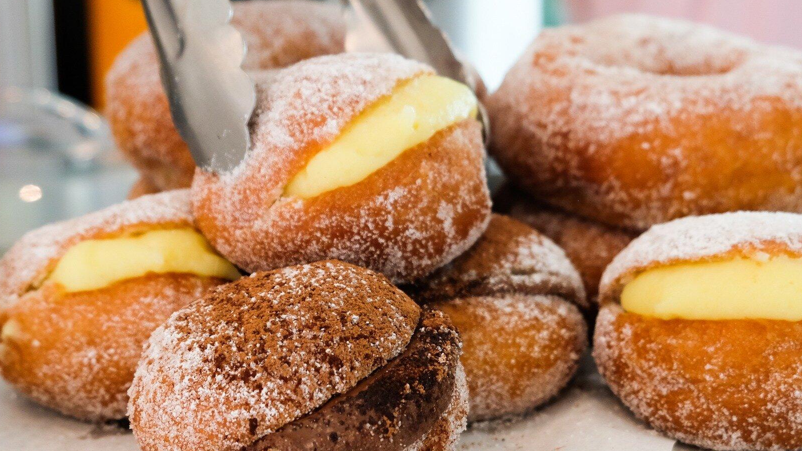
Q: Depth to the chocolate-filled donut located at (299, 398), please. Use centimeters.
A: 33.2 centimetres
